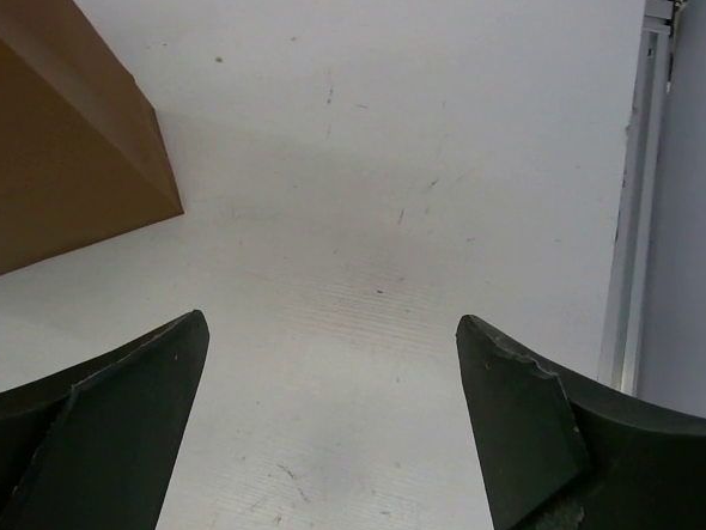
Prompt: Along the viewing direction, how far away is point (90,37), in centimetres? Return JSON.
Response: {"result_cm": 31.1}

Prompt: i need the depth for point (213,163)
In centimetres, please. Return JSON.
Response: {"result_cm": 42.2}

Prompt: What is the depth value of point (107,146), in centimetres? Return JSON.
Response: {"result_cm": 28.2}

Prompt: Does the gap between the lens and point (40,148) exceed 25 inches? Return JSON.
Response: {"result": false}

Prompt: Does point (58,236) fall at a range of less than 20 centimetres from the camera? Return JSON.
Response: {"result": false}

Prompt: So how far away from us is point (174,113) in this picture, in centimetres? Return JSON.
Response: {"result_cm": 43.2}

